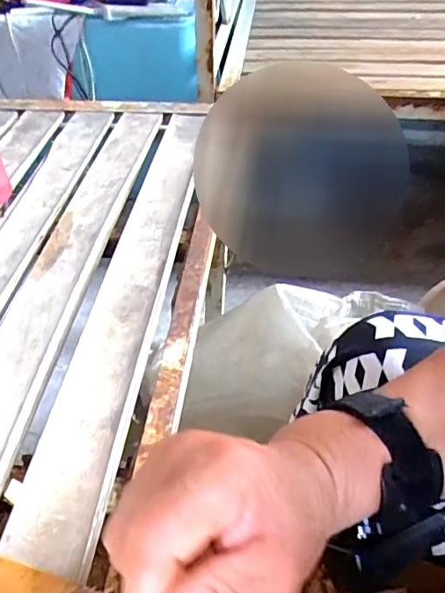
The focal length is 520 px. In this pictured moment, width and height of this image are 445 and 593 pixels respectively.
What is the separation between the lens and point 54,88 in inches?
45.34

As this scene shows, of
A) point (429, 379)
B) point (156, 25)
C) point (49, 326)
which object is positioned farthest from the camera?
point (156, 25)

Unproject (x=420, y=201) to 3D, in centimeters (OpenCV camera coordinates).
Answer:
(53.9, -25.7, 143.5)

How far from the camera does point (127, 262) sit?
51.9 centimetres

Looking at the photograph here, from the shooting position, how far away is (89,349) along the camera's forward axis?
42.9 centimetres

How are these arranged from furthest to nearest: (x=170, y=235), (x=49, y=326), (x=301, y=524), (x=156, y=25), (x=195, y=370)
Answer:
(x=156, y=25) → (x=195, y=370) → (x=170, y=235) → (x=49, y=326) → (x=301, y=524)

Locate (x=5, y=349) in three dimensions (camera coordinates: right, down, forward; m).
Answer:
(-0.183, 0.045, 0.429)

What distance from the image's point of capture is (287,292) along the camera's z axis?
64.2 cm

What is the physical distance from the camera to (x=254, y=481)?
0.640 ft

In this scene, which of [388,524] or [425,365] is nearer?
[388,524]

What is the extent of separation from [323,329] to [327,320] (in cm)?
1.3

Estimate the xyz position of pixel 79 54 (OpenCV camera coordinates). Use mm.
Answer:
(-296, -499, 1077)

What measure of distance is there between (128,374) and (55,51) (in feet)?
3.069

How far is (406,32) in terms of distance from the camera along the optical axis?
1157mm

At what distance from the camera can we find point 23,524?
0.327 m

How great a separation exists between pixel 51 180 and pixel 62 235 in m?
0.122

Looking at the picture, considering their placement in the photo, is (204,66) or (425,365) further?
(204,66)

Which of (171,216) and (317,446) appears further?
(171,216)

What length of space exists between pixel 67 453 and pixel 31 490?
33 mm

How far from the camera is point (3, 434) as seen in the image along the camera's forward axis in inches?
14.61

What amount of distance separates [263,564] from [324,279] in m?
1.054

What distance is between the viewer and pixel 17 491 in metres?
0.341

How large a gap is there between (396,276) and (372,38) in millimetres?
512
